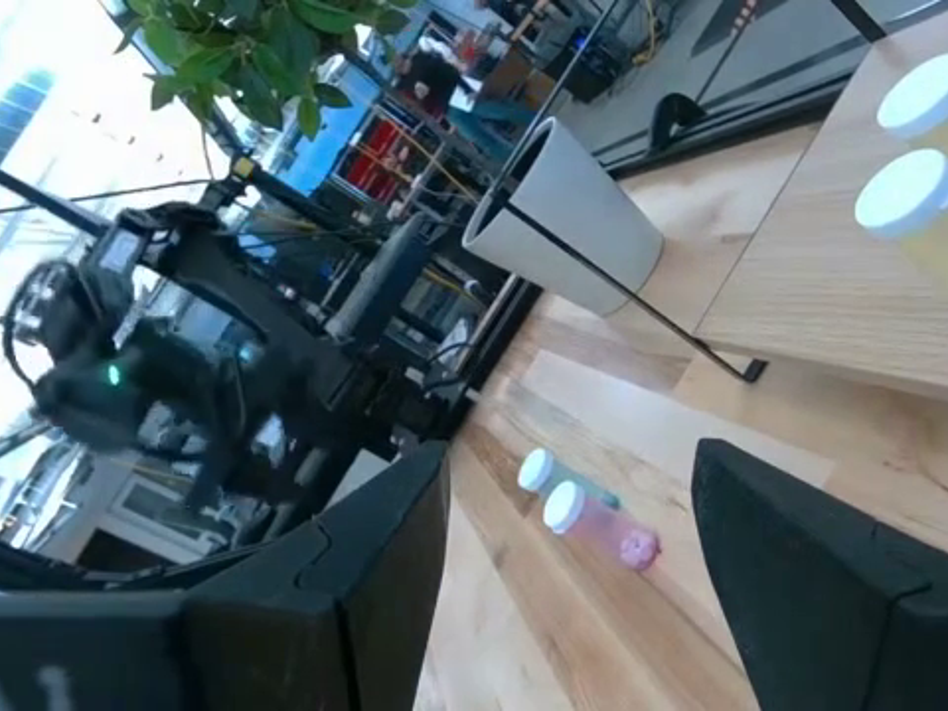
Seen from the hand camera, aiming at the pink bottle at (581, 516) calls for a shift down.
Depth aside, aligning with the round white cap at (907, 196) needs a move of 10.0 cm right and 3.6 cm up.
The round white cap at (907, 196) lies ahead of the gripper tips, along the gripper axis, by 8.9 cm.
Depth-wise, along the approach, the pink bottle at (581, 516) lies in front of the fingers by 18.8 cm.
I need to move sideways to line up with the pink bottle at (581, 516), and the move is 2.3 cm right.
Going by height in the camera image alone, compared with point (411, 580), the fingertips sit higher.
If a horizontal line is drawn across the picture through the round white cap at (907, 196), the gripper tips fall below it.
